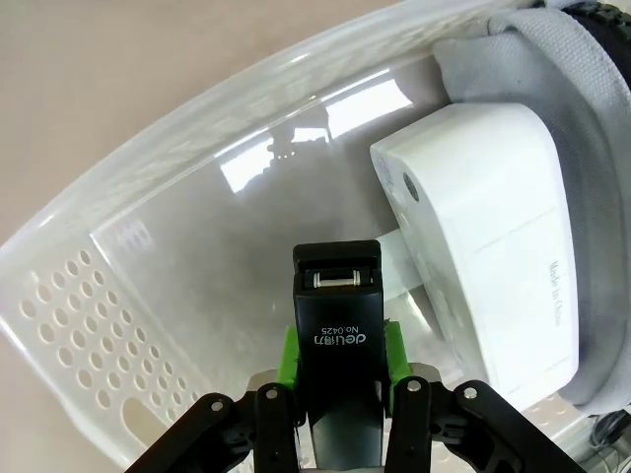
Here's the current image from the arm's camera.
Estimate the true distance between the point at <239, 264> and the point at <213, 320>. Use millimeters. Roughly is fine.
35 mm
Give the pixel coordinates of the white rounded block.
<483, 256>
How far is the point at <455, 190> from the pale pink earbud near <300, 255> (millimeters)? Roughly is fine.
not visible
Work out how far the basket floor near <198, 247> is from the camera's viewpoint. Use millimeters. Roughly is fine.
163 mm
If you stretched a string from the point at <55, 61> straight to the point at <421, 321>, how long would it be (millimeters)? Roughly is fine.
240 mm
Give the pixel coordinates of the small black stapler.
<337, 315>
